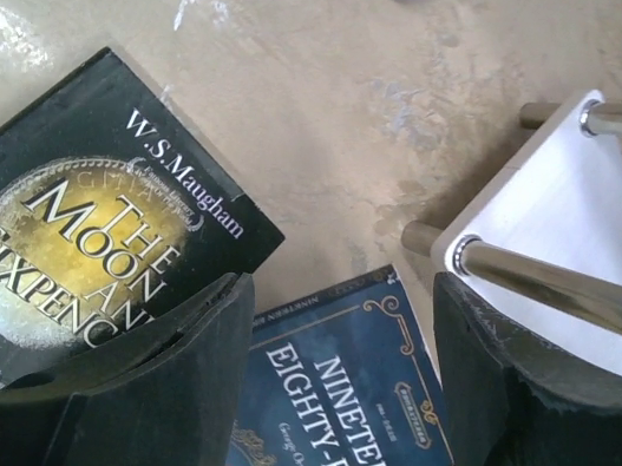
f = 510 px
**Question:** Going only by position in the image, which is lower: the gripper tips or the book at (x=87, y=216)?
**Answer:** the gripper tips

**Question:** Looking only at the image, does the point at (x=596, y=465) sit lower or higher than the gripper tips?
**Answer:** lower

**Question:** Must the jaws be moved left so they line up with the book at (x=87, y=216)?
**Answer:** yes

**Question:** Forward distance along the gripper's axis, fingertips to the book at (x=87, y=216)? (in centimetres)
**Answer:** 9.1

